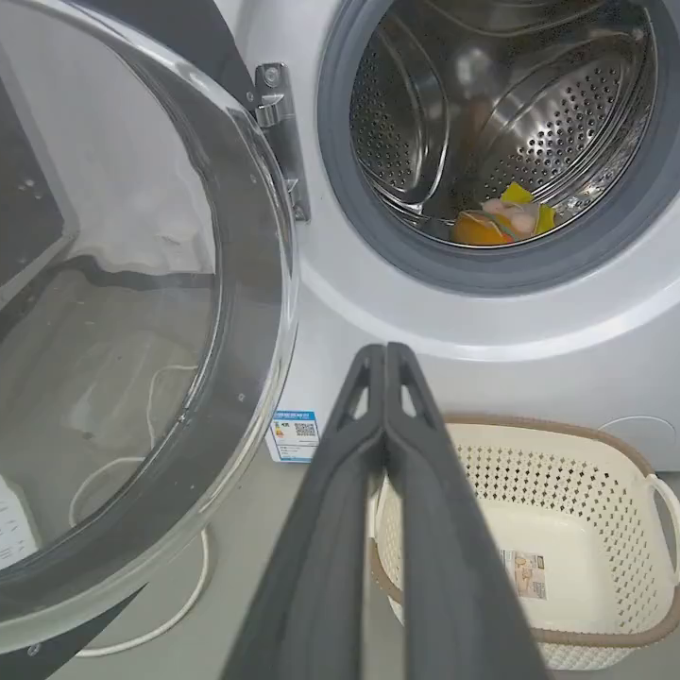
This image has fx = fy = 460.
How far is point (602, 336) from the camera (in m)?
0.509
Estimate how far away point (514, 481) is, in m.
0.618
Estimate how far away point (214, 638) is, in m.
0.533
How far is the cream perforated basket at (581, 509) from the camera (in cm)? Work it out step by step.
True size ≈ 24.6 cm
Opposite edges: (545, 422), (639, 647)
Apparent size = √((639 − 545)² + (647 − 422)²) = 244 px
Depth = focal length × true size / apparent size = 460 × 24.6 / 244 = 46.4 cm
